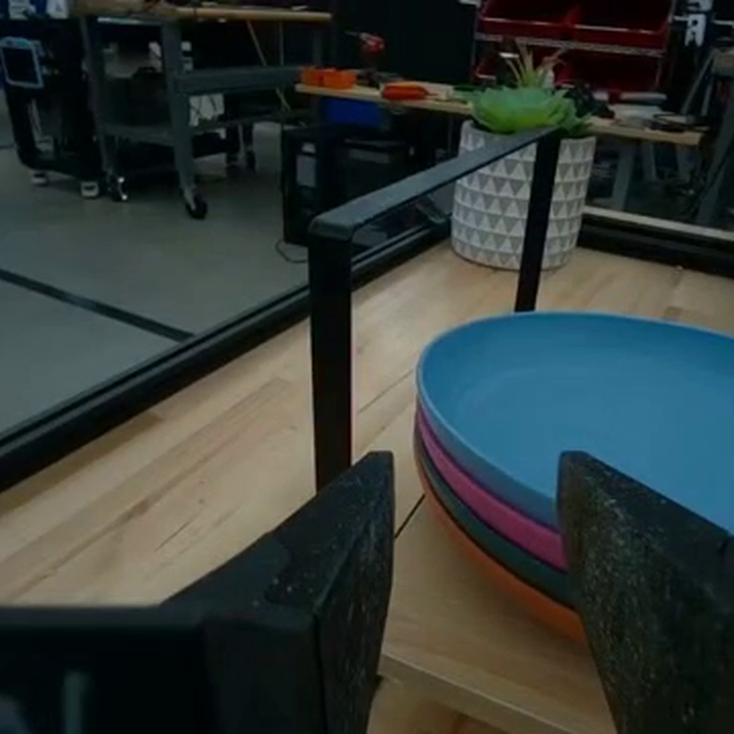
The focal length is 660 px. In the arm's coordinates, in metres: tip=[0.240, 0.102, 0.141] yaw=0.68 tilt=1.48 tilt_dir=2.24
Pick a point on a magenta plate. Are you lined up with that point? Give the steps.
Magenta plate: pixel (474, 490)
Where the gripper would land if lowered vertically: below the image
Gap right in the image ~ 0.009 m
Gap up in the image ~ 0.086 m
Image right, in the arm's axes = (cos(yaw), sin(yaw)) = (cos(0.68), sin(0.68)) = (0.778, 0.629)
Image up, in the arm's axes = (-sin(yaw), cos(yaw)) = (-0.629, 0.778)
Move = gap right * image right + gap up * image up = 0.009 * (0.778, 0.629) + 0.086 * (-0.629, 0.778) = (-0.047, 0.073) m
Goal = tip + move = (0.240, 0.102) + (-0.047, 0.073) = (0.193, 0.175) m
Length of the move = sqrt((-0.047)**2 + 0.073**2) = 0.087 m
Lined up (within 0.02 m)? 0.087 >= 0.02, so no
